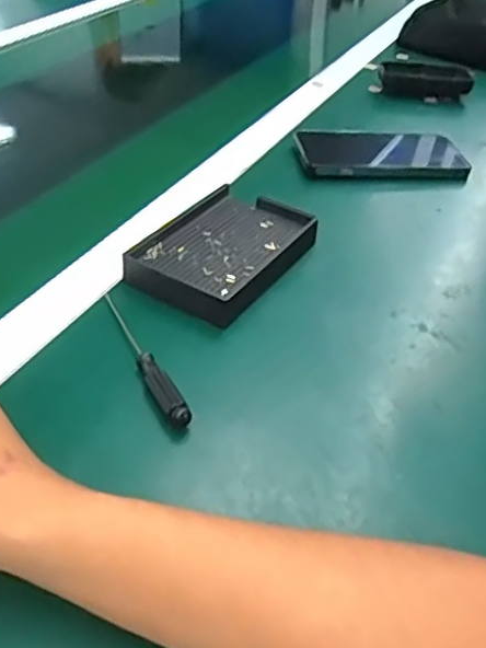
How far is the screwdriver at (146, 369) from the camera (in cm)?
40.8
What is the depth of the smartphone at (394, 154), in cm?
64.1
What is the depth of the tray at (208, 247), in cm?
49.1
